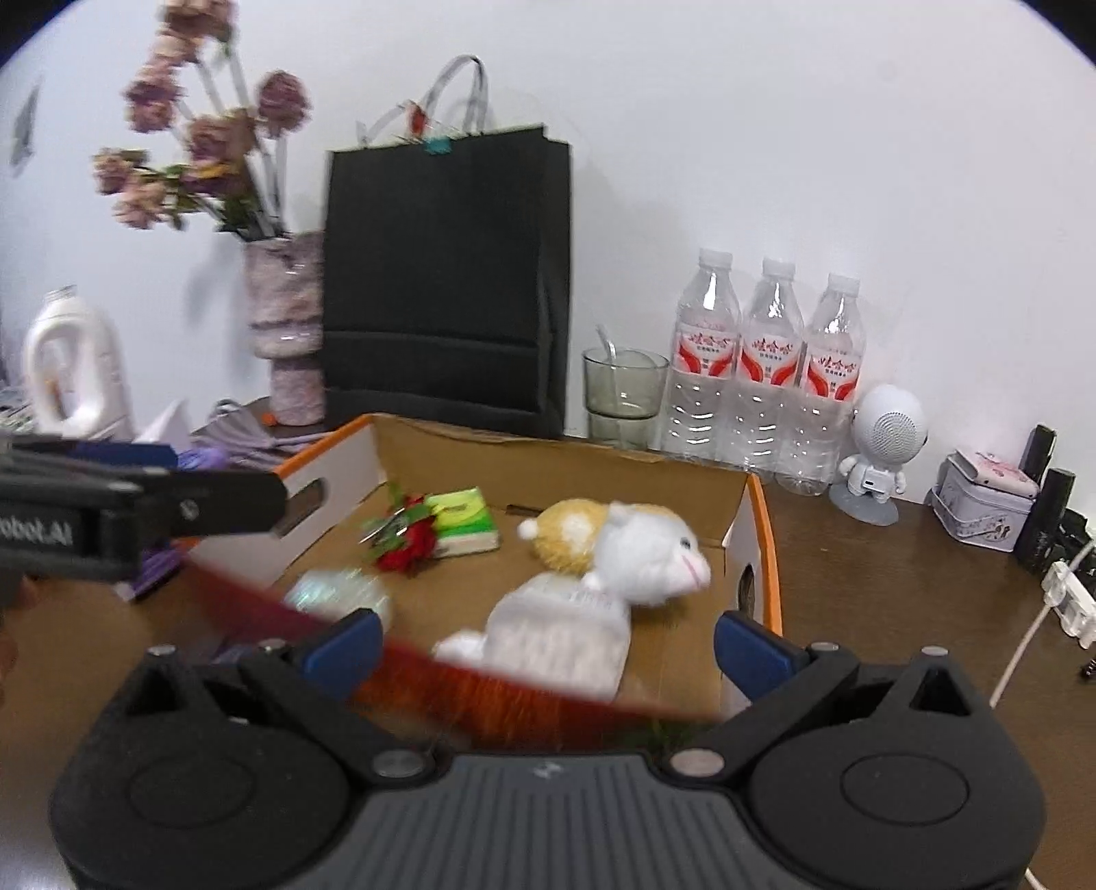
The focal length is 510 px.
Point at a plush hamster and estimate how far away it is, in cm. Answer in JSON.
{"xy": [649, 561], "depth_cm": 24.7}
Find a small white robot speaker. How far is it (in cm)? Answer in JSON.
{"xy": [888, 418], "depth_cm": 40.1}
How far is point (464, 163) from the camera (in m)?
0.389
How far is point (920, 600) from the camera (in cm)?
33.8
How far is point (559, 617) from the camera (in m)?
0.230
